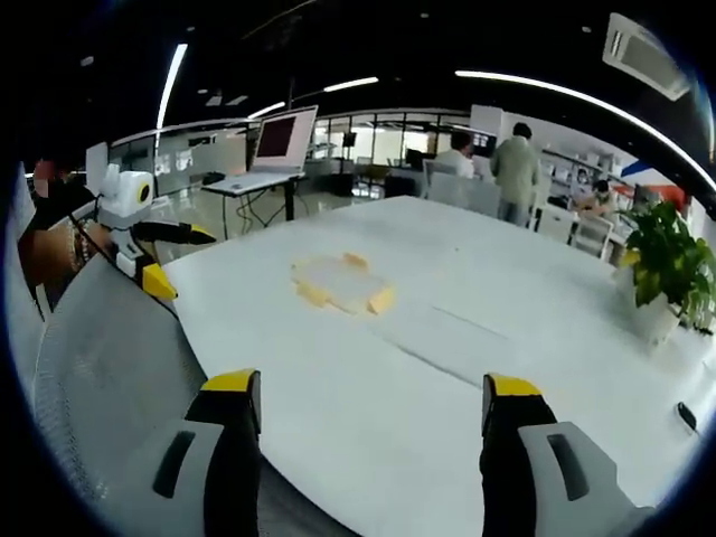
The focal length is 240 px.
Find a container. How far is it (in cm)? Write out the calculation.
Pixel: (341, 283)
Opposite edges: (295, 284), (391, 284)
Apparent size = 391 - 295 = 96 px
Physical size: about 17.0 cm
Depth = focal length * physical size / apparent size = 240 * 17.0 / 96 = 42.5 cm
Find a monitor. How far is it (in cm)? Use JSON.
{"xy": [281, 138], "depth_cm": 74.4}
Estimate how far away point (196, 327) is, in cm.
28.2
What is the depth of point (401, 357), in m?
0.28
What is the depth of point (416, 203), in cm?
112.1
